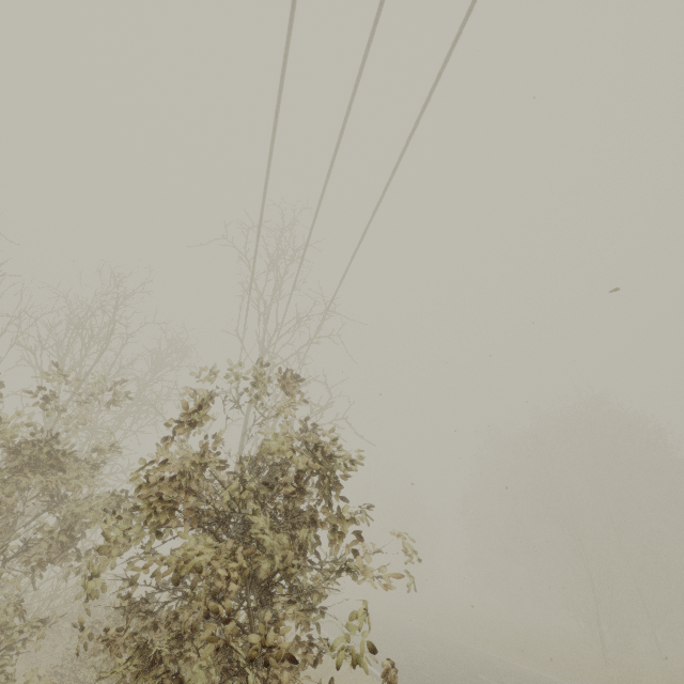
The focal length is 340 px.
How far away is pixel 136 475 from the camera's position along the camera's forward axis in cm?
253

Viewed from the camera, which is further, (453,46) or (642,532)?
(642,532)

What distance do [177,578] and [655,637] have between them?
2761 centimetres

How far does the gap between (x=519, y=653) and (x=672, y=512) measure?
1446cm

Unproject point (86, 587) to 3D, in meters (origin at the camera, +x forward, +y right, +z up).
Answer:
(3.26, -2.44, -2.34)

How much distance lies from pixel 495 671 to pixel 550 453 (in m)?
19.1

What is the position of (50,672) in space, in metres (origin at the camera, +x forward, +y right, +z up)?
(7.29, -6.20, -7.05)

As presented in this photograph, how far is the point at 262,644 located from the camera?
2.10m

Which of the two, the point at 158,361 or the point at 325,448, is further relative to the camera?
the point at 158,361

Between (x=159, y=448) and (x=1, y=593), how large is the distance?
5.10 m

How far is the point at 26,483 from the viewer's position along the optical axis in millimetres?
4742

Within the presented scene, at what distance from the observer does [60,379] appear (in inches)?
194

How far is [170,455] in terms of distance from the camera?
3291 mm

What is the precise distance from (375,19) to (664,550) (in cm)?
3387

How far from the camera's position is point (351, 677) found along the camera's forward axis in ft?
37.9

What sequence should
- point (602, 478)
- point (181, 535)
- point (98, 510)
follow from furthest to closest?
point (602, 478), point (98, 510), point (181, 535)

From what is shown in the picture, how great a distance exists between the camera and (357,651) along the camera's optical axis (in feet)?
49.0

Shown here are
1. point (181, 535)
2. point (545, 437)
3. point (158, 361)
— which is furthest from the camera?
point (545, 437)

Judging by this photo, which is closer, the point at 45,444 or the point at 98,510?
the point at 45,444

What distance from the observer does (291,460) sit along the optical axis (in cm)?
280
